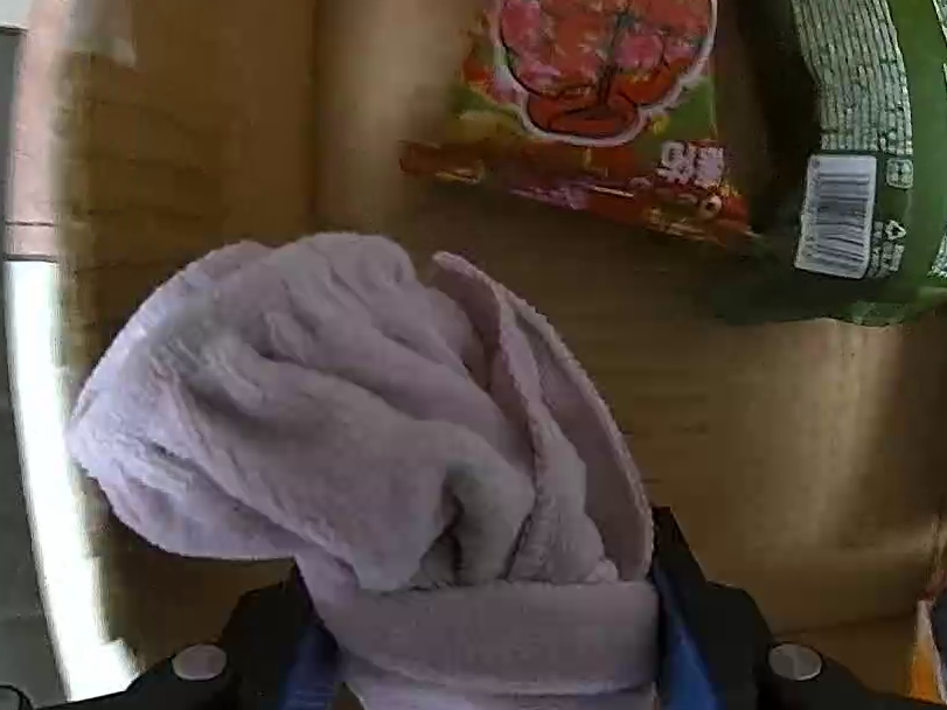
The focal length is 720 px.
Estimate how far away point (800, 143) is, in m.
0.154
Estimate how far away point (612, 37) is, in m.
0.144
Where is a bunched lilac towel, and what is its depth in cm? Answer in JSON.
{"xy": [390, 430], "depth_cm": 8.4}
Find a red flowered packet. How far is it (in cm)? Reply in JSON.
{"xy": [600, 9], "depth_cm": 14.3}
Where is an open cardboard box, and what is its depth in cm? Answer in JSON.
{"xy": [203, 33], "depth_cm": 11.0}
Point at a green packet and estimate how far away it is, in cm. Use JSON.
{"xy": [869, 115], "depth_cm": 14.6}
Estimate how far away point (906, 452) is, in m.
0.200
